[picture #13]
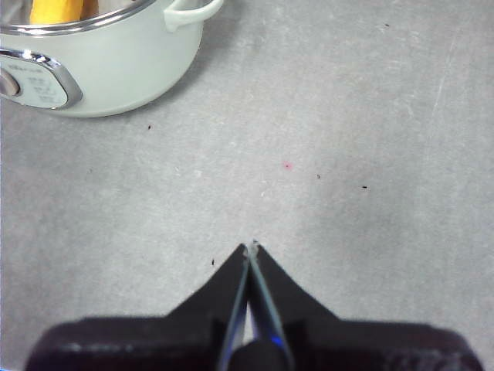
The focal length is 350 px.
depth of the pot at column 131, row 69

That's 0.319 m.

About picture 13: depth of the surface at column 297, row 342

Estimated at 0.062 m.

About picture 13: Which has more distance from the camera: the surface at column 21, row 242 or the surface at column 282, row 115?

The surface at column 282, row 115 sits farther back.

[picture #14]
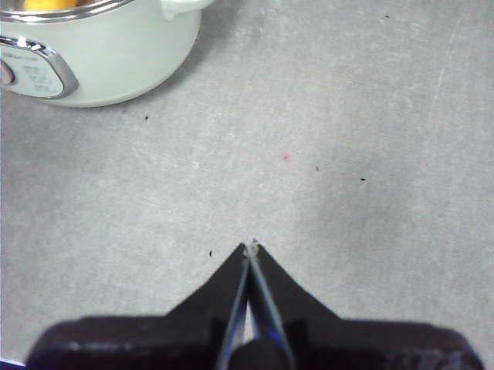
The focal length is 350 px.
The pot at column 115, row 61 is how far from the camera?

The pot at column 115, row 61 sits about 0.310 m away.

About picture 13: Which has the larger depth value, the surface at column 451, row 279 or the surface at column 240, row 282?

The more distant is the surface at column 451, row 279.

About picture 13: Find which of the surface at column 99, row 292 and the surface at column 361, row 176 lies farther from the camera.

The surface at column 361, row 176 is deeper.

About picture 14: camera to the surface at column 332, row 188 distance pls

It's about 0.383 m away.

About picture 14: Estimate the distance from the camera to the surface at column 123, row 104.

Its depth is about 0.389 m.

